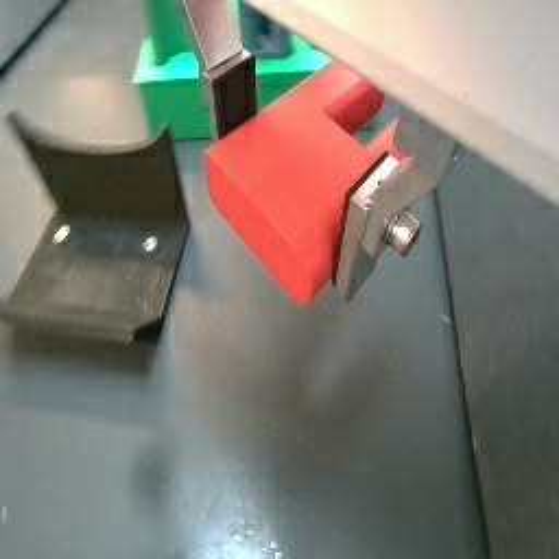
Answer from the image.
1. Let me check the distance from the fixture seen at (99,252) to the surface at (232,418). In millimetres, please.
approx. 151 millimeters
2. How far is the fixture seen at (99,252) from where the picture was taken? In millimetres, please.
approx. 271 millimeters
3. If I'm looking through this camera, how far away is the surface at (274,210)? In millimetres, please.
approx. 130 millimeters
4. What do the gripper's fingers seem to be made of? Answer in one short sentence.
They seem to be made of silver metal, with dark pads on the inside.
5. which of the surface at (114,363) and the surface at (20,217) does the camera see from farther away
the surface at (20,217)
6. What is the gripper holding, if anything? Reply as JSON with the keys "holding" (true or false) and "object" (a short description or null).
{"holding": true, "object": "red block"}
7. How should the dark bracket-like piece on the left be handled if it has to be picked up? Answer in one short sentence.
Check first whether it is fastened down, since two shiny screw-like spots show on its base.
